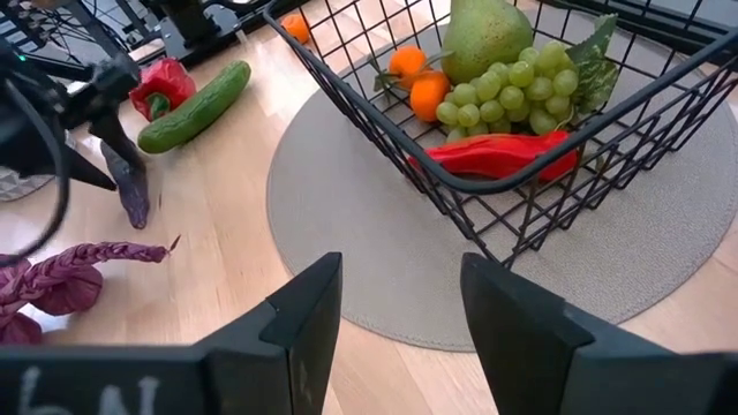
Ranked by vertical place in the image, with rank 1 nearest the top edge, which of the green cucumber at pixel 197,106 or the green pear at pixel 484,36 has the higher-numbered rank? Answer: the green cucumber
If the long red pepper at pixel 496,156 were shoved to the right across the picture, would it head toward the edge or the middle? Answer: the edge
Cropping in from just one edge, from which edge, top or bottom, would the green pear at pixel 484,36 survive longer than the long red pepper at pixel 496,156? Answer: bottom
Suppose a fan blew on the long red pepper at pixel 496,156 from the side that faces away from the centre of the picture. Which way would it get pushed, right or left? Answer: left
Suppose a cable pulls the green pear at pixel 484,36 and the green cucumber at pixel 197,106 toward the lens at the same speed. Does the green pear at pixel 484,36 arrive first? Answer: yes
In a 180-degree rotated copy of this photo, is the gripper to the left of the green cucumber at pixel 197,106? Answer: yes
